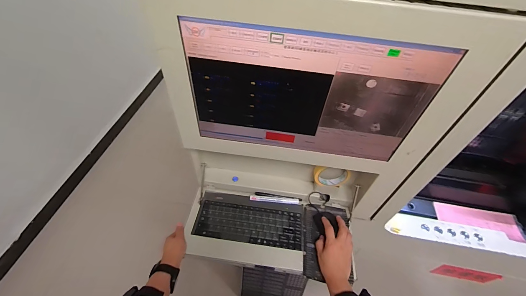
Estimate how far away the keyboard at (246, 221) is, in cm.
69.7
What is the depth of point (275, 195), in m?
0.73
